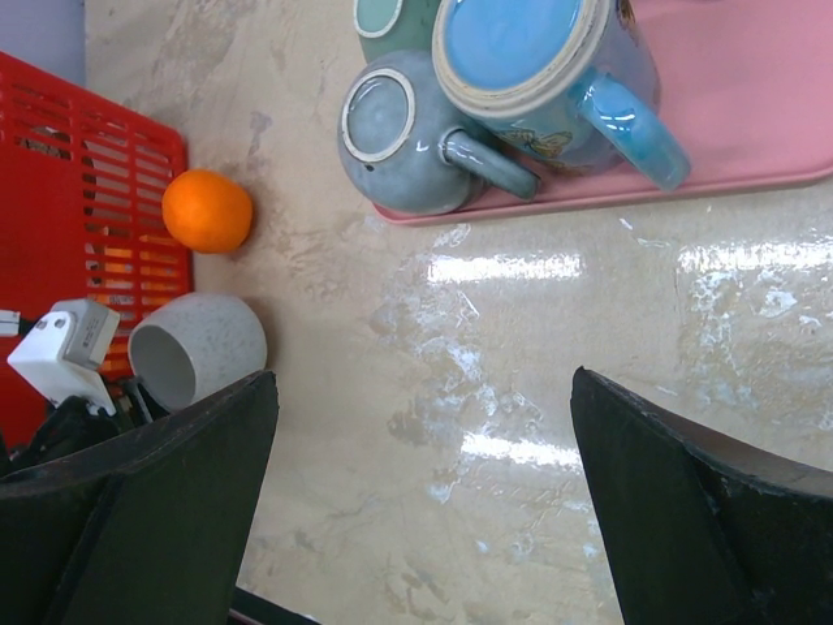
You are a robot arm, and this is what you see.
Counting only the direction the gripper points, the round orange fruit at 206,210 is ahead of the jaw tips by 0.266m.
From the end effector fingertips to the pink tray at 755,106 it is 0.243m.
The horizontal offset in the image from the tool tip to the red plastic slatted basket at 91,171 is 0.297m left.
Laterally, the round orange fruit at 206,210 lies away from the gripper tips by 0.186m left.
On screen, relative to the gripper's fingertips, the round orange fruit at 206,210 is higher.
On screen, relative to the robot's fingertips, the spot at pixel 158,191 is higher.
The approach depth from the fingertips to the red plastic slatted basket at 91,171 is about 0.307m.
